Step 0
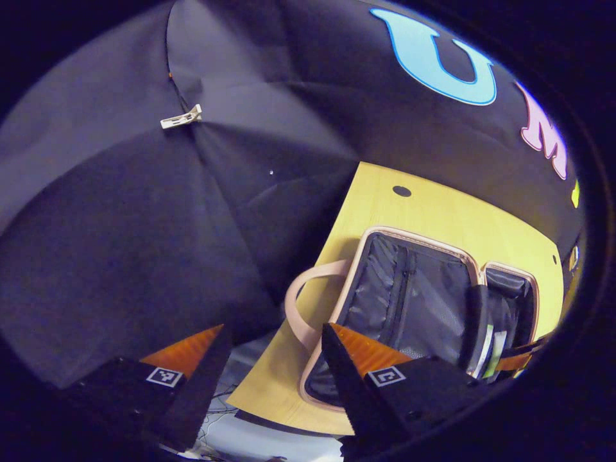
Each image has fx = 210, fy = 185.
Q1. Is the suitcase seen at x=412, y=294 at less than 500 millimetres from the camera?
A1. Yes.

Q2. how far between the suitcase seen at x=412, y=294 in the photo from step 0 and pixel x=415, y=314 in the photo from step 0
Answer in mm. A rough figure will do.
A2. 35

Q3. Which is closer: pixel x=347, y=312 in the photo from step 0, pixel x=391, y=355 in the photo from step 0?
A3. pixel x=391, y=355 in the photo from step 0

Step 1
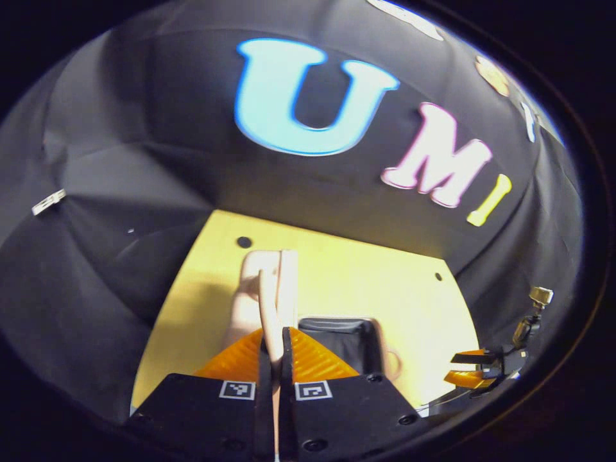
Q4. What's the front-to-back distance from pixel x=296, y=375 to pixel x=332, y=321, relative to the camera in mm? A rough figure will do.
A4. 322

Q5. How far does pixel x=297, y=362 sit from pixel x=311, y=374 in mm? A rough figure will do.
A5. 13

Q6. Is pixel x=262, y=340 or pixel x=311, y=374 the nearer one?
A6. pixel x=311, y=374

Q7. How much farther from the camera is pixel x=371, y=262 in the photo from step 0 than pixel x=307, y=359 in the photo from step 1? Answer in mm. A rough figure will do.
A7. 202

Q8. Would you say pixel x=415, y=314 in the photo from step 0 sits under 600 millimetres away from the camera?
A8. Yes.

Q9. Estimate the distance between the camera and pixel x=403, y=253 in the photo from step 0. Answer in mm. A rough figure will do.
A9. 311

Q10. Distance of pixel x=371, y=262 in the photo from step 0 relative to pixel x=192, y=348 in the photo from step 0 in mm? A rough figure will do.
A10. 258

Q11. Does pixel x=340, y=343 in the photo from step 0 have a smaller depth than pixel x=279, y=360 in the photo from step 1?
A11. No.

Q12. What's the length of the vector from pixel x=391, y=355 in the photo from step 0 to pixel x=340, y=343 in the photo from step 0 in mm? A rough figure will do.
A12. 36

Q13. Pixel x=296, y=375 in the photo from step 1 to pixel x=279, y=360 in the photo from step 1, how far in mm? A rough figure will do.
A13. 18

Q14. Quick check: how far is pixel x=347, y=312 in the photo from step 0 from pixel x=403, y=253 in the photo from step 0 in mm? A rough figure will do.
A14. 148

